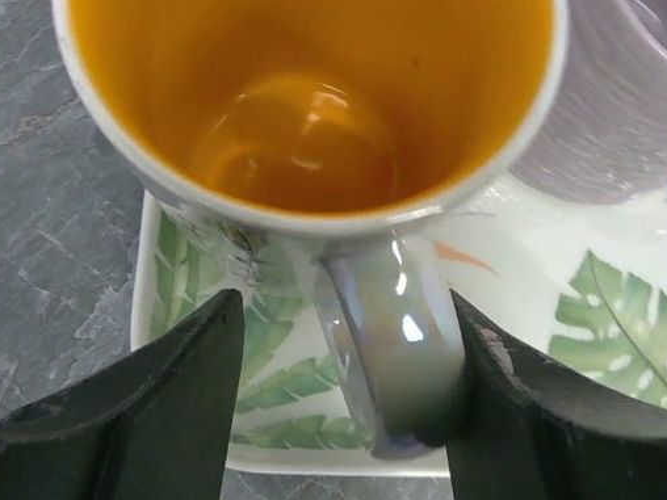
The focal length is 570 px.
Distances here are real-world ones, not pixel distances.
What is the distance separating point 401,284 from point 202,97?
0.088m

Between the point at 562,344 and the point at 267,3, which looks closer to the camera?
the point at 267,3

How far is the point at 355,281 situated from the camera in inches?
3.94

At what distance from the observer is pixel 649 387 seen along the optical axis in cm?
21.6

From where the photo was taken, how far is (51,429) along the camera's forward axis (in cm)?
6.5

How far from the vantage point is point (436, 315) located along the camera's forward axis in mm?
102

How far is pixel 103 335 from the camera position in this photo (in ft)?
0.649

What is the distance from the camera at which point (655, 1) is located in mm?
216

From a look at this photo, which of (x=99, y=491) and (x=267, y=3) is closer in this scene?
(x=99, y=491)

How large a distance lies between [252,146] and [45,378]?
0.348ft

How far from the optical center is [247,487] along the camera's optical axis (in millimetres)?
195

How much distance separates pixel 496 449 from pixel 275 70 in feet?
0.402

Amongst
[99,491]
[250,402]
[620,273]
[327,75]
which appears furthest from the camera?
[620,273]

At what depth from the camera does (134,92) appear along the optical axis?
116 millimetres

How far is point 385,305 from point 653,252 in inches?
6.81

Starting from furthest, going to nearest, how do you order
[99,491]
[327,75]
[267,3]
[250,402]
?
1. [250,402]
2. [327,75]
3. [267,3]
4. [99,491]

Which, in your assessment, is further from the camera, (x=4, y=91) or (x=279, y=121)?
(x=4, y=91)

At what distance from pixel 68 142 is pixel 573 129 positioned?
176 mm

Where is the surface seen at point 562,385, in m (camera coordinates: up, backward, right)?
(-0.020, -0.086, 0.035)

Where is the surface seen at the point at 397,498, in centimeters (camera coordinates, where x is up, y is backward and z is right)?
(-8.7, -20.1, 2.2)

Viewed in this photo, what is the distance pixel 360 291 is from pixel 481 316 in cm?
3.3

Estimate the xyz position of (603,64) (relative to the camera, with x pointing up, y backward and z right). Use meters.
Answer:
(0.051, -0.153, 0.075)

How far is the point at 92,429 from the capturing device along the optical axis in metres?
0.065
